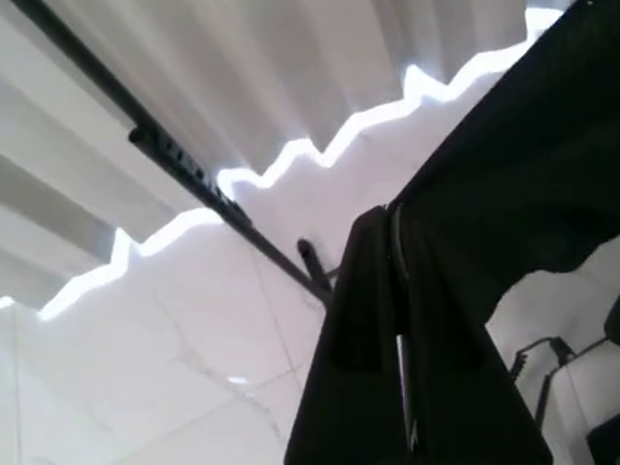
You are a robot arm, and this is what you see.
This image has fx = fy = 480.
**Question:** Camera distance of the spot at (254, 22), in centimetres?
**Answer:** 103.8

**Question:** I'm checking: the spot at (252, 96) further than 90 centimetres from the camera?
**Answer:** yes

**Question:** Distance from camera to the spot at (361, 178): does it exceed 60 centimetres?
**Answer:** yes

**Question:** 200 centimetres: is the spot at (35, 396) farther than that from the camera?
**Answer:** no

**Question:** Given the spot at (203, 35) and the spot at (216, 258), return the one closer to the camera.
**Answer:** spot at (203, 35)

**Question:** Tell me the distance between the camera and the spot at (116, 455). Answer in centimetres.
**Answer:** 113.0

